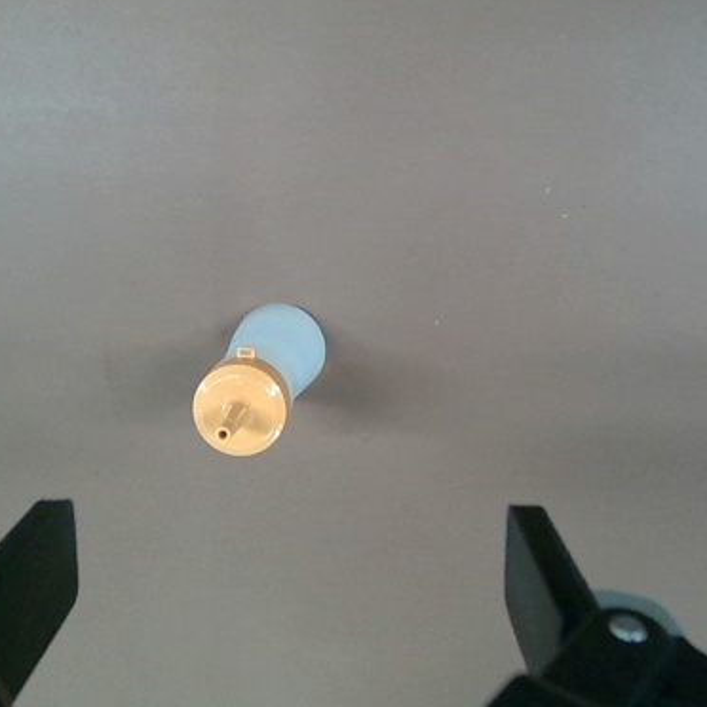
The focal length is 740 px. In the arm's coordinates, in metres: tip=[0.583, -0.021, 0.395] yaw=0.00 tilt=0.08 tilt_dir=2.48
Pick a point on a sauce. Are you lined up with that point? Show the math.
Sauce: pixel (251, 388)
Where the gripper would land: (360, 297)
Gap right in the image ≈ -0.055 m
Gap up in the image ≈ -0.030 m
Image right, in the arm's axes = (cos(yaw), sin(yaw)) = (cos(0.00), sin(0.00)) = (1.000, 0.000)
Image up, in the arm's axes = (-sin(yaw), cos(yaw)) = (0.000, 1.000)
Move = gap right × image right + gap up × image up = -0.055 × (1.000, 0.000) + (-0.030) × (0.000, 1.000) = (-0.055, -0.030) m
Target = tip + move = (0.583, -0.021) + (-0.055, -0.030) = (0.528, -0.051) m
Distance to move = √((-0.055)² + (-0.030)²) = 0.063 m
Lined up (within 0.02 m)? 0.063 ≥ 0.02, so no
